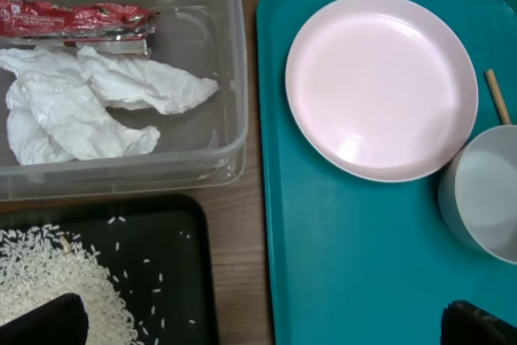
The side-to-side move that centers the gripper on the small white cup seen at (x=510, y=194) is 24.0 cm right.
In the gripper frame, the vertical correction needed to align with the white tissue seen at (x=133, y=83) is 1.3 cm up.
The forward distance from the fingertips along the approach axis to the small plate seen at (x=383, y=91) is 30.0 cm.
The gripper's remaining advance to be level with the black tray seen at (x=162, y=234) is 20.0 cm.
To center on the white tissue seen at (x=133, y=83), the arm must translate left.
Counting only the direction the gripper points, the small white cup seen at (x=510, y=194) is ahead of the jaw tips by 25.0 cm.
